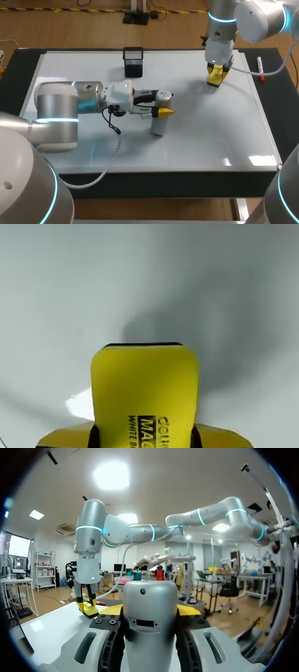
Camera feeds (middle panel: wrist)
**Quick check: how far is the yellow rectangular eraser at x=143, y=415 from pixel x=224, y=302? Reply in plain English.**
Approximately 9.5 centimetres.

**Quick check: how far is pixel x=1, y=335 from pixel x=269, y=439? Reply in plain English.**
Approximately 22.7 centimetres.

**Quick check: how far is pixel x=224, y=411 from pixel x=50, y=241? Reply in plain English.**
Approximately 17.8 centimetres.

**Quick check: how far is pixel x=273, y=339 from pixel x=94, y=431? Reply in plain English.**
Approximately 13.2 centimetres.

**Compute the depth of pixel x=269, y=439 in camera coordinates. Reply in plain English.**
The camera is 15.6 centimetres from pixel x=269, y=439.

